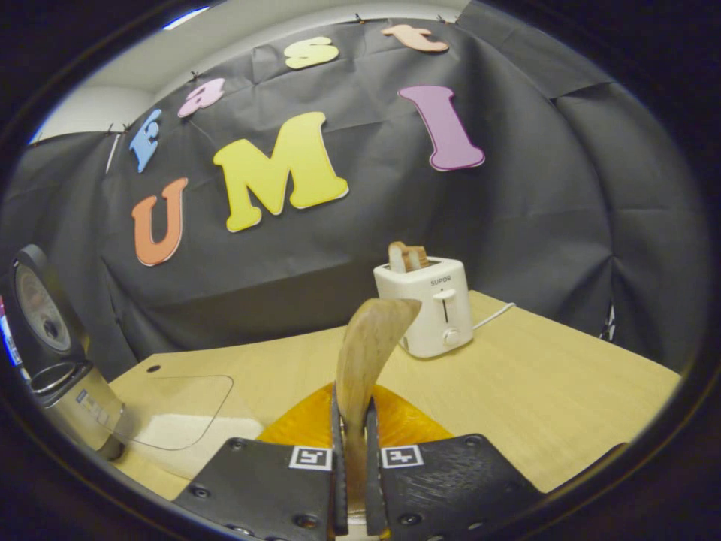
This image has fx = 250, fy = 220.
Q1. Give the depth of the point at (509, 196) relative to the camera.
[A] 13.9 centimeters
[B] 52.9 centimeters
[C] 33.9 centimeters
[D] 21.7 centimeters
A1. [B]

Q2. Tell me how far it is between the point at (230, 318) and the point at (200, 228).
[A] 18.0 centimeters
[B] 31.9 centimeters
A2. [B]

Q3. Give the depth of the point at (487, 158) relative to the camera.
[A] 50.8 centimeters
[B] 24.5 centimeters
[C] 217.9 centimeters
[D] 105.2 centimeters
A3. [A]

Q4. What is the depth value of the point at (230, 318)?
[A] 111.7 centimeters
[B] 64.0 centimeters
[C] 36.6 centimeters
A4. [B]

